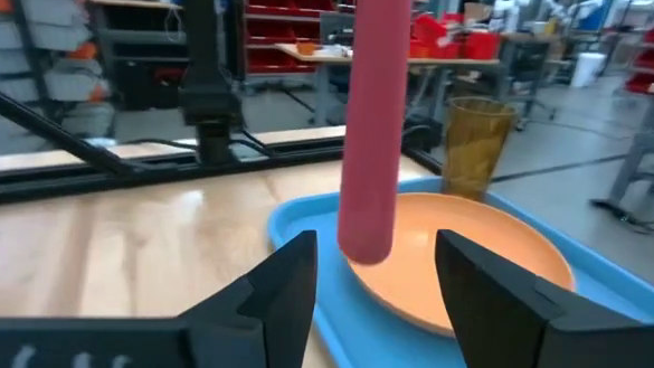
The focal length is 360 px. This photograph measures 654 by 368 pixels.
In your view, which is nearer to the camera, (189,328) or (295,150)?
(189,328)

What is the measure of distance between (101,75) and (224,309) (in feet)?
9.33

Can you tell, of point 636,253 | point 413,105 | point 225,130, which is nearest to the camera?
point 225,130

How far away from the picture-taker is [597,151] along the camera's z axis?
328.0 cm

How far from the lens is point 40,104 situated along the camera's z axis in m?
2.20

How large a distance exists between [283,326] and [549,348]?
4.5 centimetres

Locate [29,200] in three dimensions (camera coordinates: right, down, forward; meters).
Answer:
(-0.389, 0.022, 0.485)

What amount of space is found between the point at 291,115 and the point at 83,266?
2.96 meters

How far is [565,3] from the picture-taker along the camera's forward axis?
4271mm

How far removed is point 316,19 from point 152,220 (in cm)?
364.6

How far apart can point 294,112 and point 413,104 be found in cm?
110.3

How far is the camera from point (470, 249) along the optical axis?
8.8cm

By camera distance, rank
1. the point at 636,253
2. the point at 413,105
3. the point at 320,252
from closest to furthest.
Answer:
the point at 320,252
the point at 636,253
the point at 413,105

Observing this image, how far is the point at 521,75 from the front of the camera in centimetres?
347.2

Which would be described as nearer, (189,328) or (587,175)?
(189,328)

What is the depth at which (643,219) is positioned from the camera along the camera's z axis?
2.42 metres

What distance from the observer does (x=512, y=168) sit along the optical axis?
281.3 centimetres

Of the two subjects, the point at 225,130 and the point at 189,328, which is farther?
the point at 225,130

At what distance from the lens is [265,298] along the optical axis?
0.07m

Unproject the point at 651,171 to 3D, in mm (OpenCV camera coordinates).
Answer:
(2820, -108, 3023)

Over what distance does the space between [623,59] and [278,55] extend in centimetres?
459.7

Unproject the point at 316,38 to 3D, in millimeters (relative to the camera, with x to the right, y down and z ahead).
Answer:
(-103, -1522, 3790)

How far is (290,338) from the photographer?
0.07m
